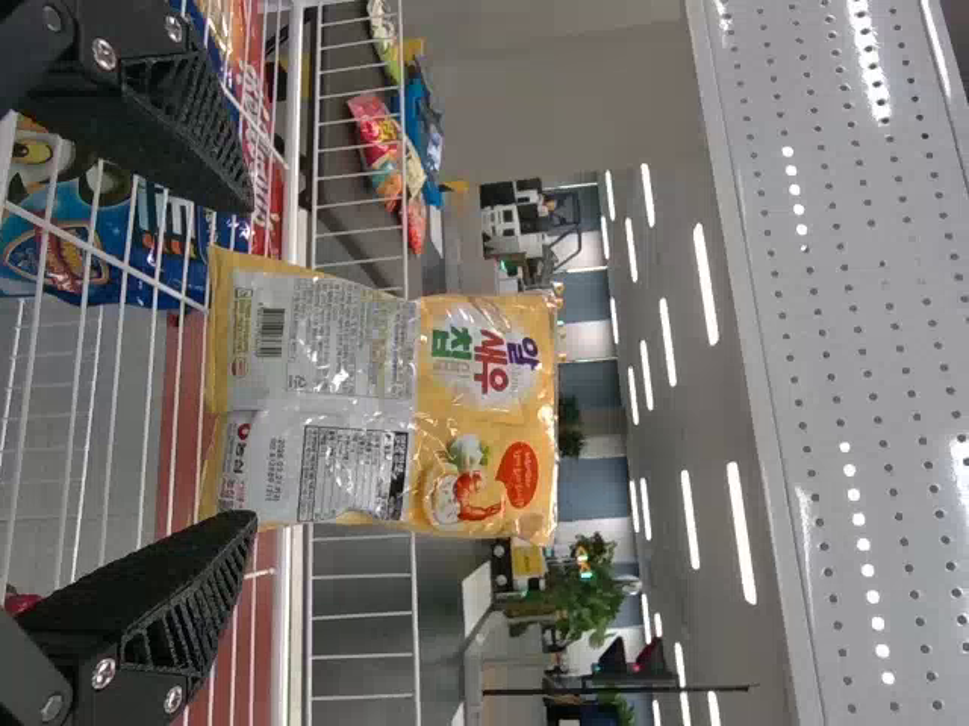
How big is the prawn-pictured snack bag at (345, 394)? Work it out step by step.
True size ≈ 22.7 cm
Edge pixels: (207, 385), (554, 408)
Apparent size = √((554 - 207)² + (408 - 385)²) = 348 px
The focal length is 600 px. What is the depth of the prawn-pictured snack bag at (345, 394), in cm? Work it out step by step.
Distance from the camera = focal length × true size / apparent size = 600 × 22.7 / 348 = 39.1 cm
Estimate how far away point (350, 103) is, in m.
1.213
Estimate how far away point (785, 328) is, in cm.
41.2
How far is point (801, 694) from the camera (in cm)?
35.1
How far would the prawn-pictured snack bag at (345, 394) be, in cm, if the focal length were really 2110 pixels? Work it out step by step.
Distance from the camera = focal length × true size / apparent size = 2110 × 22.7 / 348 = 137.6 cm
